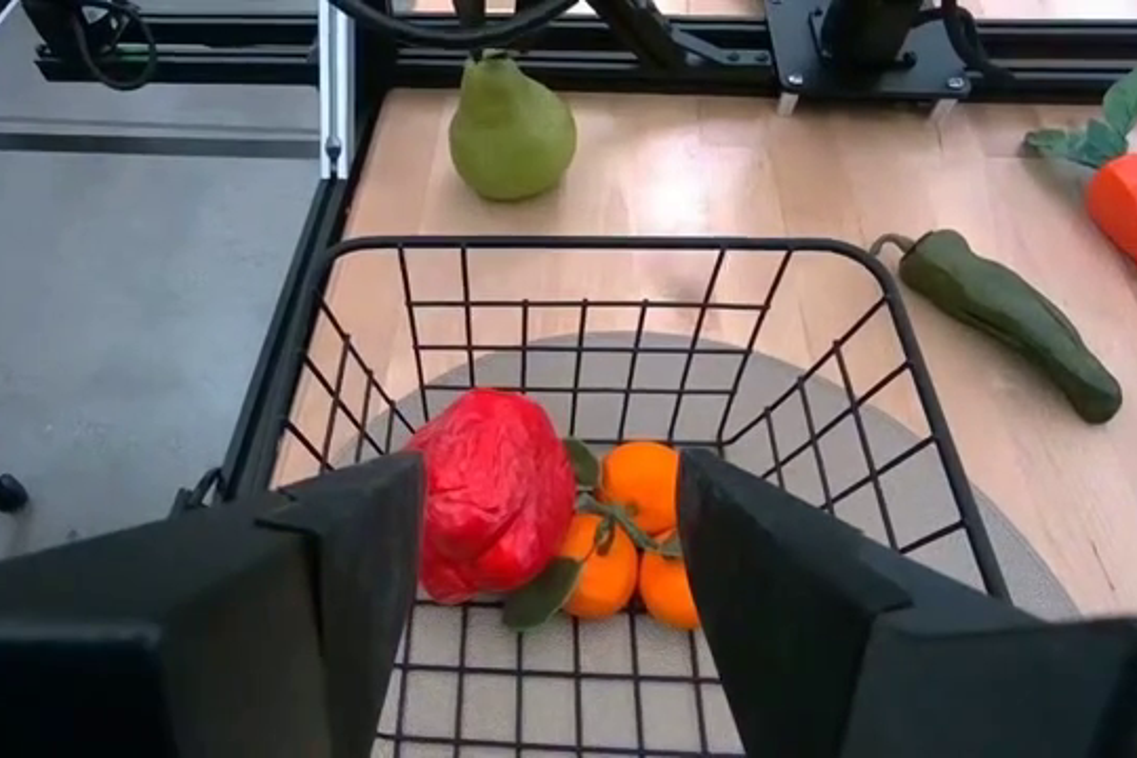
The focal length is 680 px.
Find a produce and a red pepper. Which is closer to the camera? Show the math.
Produce: at (967, 283), depth ≈ 37.1 cm
Red pepper: at (489, 445), depth ≈ 27.8 cm
Compare the depths: 27.8 < 37.1
Closer: red pepper
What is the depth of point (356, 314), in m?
0.423
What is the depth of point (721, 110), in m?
0.506
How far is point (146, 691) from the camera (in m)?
0.037
